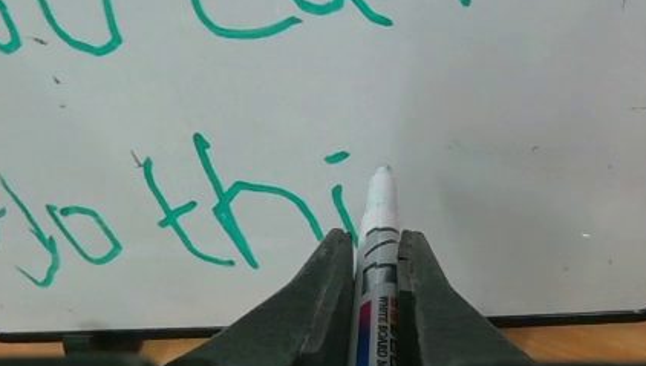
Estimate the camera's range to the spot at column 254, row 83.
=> I'd estimate 22.1 cm.
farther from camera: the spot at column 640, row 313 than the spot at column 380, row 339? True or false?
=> True
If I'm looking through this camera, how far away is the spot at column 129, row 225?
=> Close to 27.0 cm.
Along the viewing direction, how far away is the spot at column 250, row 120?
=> It's roughly 22.9 cm from the lens.
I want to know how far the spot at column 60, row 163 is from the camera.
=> I'd estimate 25.7 cm.
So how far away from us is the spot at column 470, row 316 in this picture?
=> That's 9.5 cm.
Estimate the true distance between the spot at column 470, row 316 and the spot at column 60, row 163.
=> About 20.2 cm apart.
